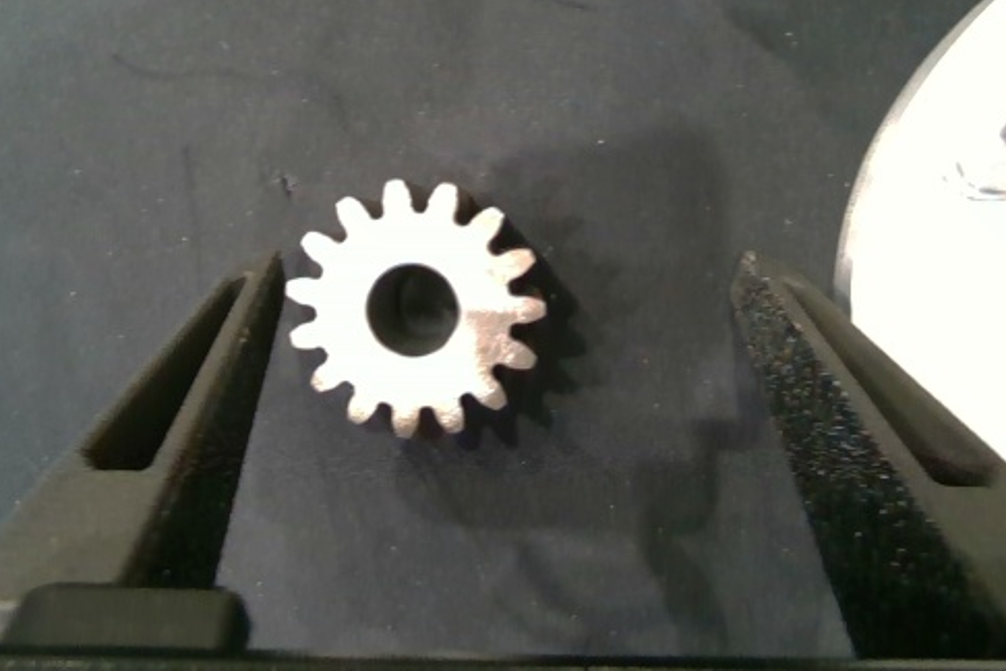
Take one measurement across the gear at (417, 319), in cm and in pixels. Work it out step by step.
Physical size ≈ 3.8 cm
Opposite edges: (406, 188), (425, 406)
Apparent size = √((425 - 406)² + (406 - 188)²) = 219 px
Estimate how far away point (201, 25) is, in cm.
13.1
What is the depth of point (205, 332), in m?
0.102
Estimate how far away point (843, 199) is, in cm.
12.3
